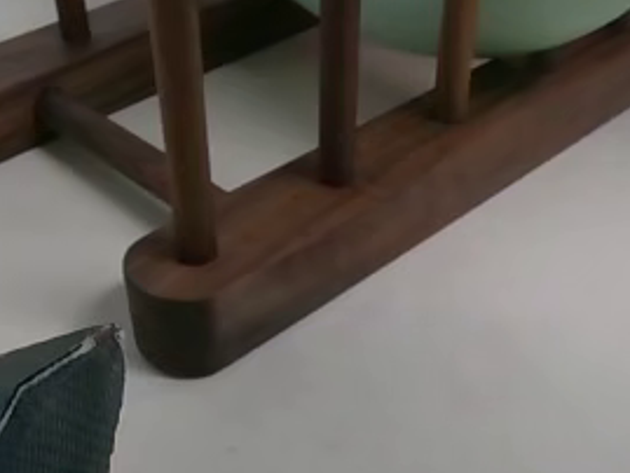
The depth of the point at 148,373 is 177 millimetres.
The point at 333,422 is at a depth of 167 millimetres.
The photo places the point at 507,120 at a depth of 221 millimetres.
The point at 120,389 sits 104 millimetres from the camera.
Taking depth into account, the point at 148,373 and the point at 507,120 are 104 millimetres apart.
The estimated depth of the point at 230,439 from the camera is 164 millimetres.
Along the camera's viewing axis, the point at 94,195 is 225 millimetres out.
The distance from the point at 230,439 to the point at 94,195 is 86 millimetres.
